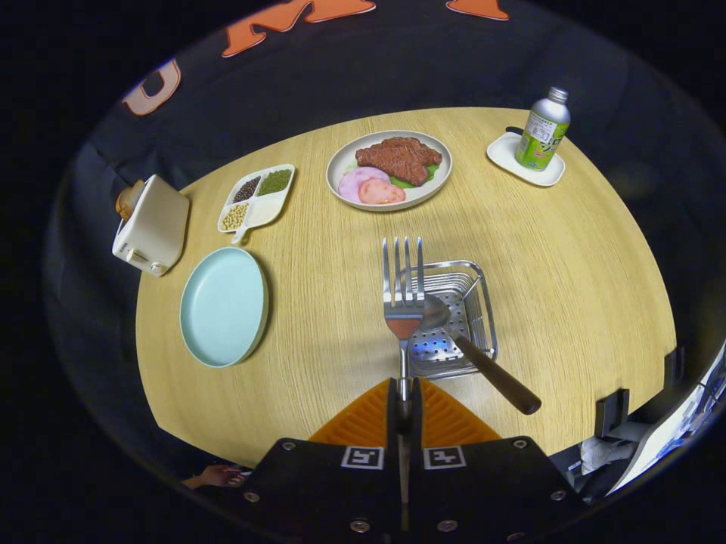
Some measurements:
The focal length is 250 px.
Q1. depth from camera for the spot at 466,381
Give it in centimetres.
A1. about 23.6 centimetres

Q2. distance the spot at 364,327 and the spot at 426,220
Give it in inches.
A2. about 7.2 inches

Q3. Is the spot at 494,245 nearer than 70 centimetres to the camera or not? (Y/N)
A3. Y

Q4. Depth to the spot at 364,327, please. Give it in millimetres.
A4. about 293 millimetres

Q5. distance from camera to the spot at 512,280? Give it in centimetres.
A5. about 26.8 centimetres

